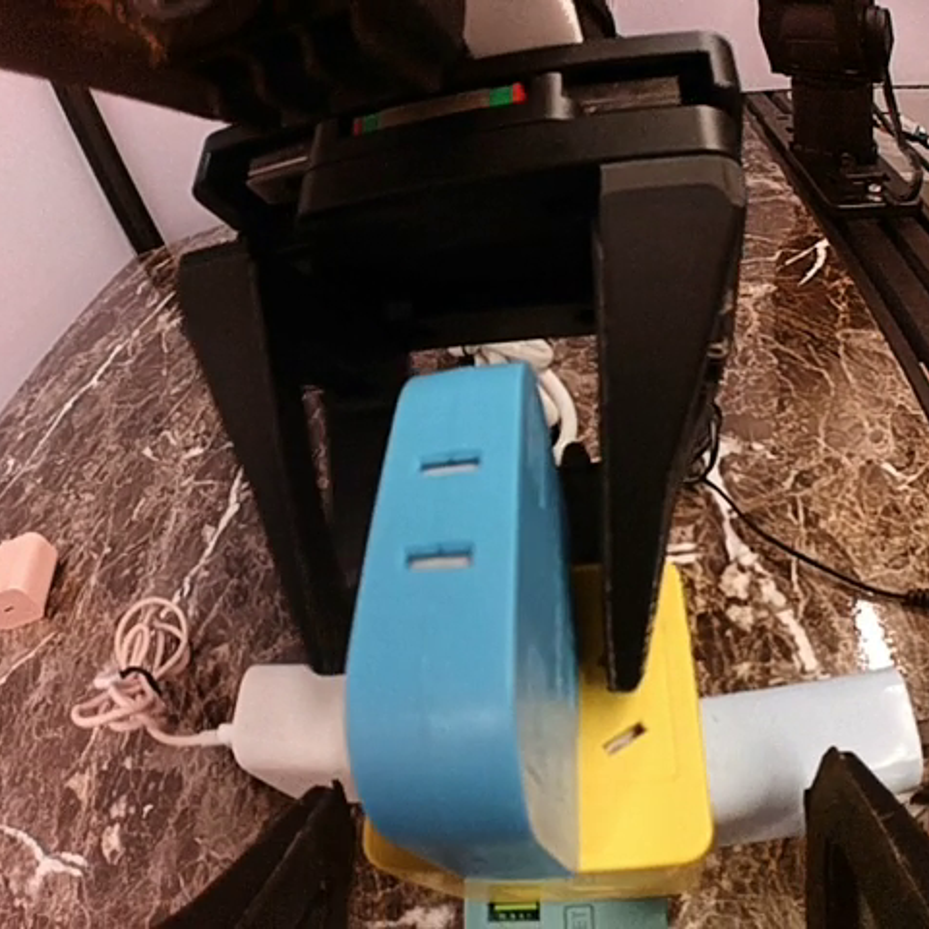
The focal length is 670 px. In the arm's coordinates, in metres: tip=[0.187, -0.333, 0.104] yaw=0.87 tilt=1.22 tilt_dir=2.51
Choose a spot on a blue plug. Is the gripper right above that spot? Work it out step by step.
Blue plug: at (465, 620)
Spot straight below the gripper: (551, 819)
Offset right in the picture ≈ 0.002 m
Offset up in the picture ≈ 0.006 m
Picture right, in the arm's axes = (cos(yaw), sin(yaw)) = (cos(0.87), sin(0.87)) = (0.645, 0.764)
Picture up, in the arm's axes = (-sin(yaw), cos(yaw)) = (-0.764, 0.645)
Move = offset right × picture right + offset up × picture up = 0.002 × (0.645, 0.764) + 0.006 × (-0.764, 0.645) = (-0.003, 0.005) m
Target = tip + move = (0.187, -0.333) + (-0.003, 0.005) = (0.184, -0.328) m
Distance to move = √((-0.003)² + 0.005²) = 0.006 m
Lined up (within 0.02 m)? 0.006 < 0.02, so yes
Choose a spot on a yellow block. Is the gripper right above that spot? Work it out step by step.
Yellow block: at (645, 765)
Spot straight below the gripper: (551, 819)
Offset right in the picture ≈ 0.015 m
Offset up in the picture ≈ 0.009 m
Picture right, in the arm's axes = (cos(yaw), sin(yaw)) = (cos(0.87), sin(0.87)) = (0.645, 0.764)
Picture up, in the arm's axes = (-sin(yaw), cos(yaw)) = (-0.764, 0.645)
Move = offset right × picture right + offset up × picture up = 0.015 × (0.645, 0.764) + 0.009 × (-0.764, 0.645) = (0.003, 0.017) m
Target = tip + move = (0.187, -0.333) + (0.003, 0.017) = (0.190, -0.316) m
Distance to move = √(0.003² + 0.017²) = 0.017 m
Lined up (within 0.02 m)? 0.017 < 0.02, so yes
